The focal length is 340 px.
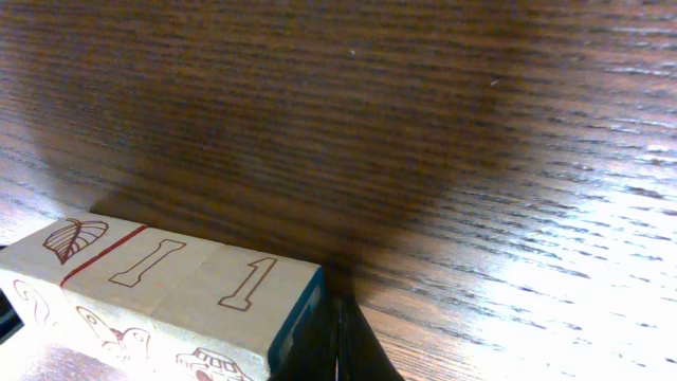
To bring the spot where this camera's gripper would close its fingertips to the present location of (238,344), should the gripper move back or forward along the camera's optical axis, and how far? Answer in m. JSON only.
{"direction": "back", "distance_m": 0.023}

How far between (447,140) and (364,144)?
17 millimetres

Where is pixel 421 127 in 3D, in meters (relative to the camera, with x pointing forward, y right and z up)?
(0.069, 0.017, 0.012)

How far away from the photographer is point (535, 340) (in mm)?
81

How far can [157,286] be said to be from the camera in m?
0.087

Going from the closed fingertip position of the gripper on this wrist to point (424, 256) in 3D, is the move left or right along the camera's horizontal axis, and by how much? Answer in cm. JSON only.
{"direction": "right", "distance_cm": 2.1}

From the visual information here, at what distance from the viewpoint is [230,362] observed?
0.074m

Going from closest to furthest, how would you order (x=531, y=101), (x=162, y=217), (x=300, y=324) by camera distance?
(x=531, y=101) → (x=300, y=324) → (x=162, y=217)

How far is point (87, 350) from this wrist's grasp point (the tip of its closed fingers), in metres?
0.073

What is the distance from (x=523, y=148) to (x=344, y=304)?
0.055m

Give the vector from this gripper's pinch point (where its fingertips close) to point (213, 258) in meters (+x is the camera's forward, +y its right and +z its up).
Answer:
(0.002, -0.034, 0.015)

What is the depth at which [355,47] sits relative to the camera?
0.067m

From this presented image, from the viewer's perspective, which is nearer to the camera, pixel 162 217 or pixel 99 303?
pixel 99 303

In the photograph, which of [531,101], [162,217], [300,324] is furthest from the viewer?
[162,217]

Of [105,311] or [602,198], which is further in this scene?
[105,311]

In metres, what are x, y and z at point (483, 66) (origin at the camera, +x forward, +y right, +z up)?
(0.061, 0.027, 0.022)

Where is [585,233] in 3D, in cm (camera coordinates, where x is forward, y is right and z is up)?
(6.7, 4.9, -0.9)

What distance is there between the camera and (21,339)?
0.203 metres

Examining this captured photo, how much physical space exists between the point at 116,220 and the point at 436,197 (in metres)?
0.105

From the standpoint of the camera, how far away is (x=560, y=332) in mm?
78

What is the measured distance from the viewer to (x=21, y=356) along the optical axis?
0.703ft

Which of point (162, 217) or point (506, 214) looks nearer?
point (506, 214)

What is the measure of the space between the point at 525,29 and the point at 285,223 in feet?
0.222

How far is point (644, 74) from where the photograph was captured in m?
0.054

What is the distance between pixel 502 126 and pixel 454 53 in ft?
0.054

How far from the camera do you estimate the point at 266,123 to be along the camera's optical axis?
8.1 centimetres

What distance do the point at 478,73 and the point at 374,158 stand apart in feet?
0.086
